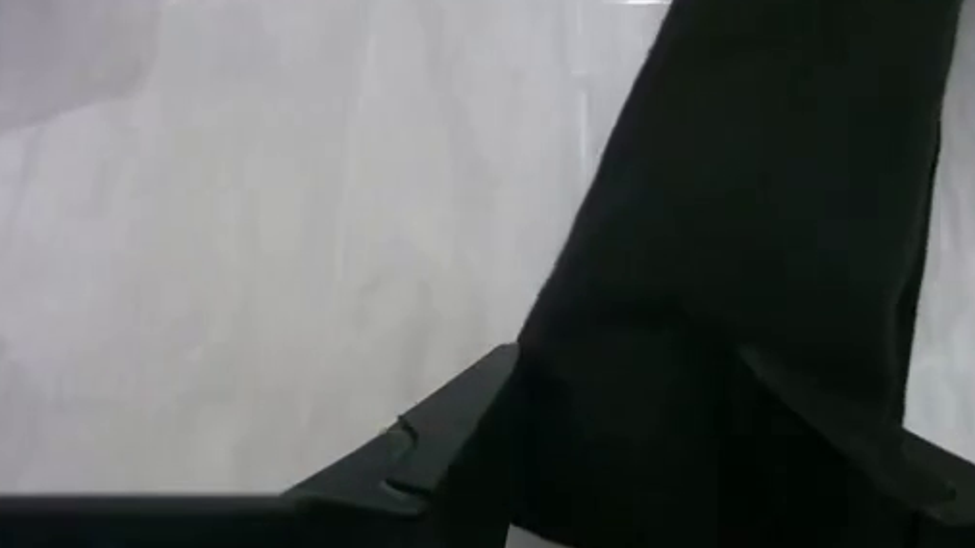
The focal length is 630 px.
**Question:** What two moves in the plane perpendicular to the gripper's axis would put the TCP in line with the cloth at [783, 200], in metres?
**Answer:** It's 0.033 m right and 0.022 m up.

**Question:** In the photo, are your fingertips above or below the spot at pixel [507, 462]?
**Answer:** In the photo, the fingertips are above the spot at pixel [507, 462].

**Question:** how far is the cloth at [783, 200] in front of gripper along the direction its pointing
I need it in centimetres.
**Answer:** 2.9 cm forward.

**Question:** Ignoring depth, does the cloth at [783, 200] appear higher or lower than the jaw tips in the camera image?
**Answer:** The cloth at [783, 200] is higher in the camera image.

